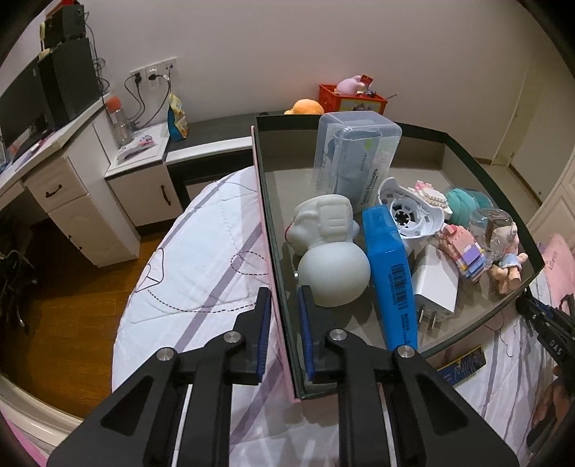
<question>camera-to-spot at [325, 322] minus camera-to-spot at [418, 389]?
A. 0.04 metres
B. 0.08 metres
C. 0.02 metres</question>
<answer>A</answer>
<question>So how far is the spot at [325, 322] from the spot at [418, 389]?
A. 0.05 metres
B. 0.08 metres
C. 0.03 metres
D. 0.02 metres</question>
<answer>A</answer>
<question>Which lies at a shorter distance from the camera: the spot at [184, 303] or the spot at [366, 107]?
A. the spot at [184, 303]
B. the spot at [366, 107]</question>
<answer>A</answer>
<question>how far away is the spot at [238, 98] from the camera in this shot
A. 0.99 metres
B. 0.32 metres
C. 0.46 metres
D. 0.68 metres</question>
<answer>A</answer>
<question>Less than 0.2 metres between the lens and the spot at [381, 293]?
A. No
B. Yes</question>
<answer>B</answer>
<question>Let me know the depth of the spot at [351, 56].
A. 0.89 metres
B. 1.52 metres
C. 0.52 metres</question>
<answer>A</answer>
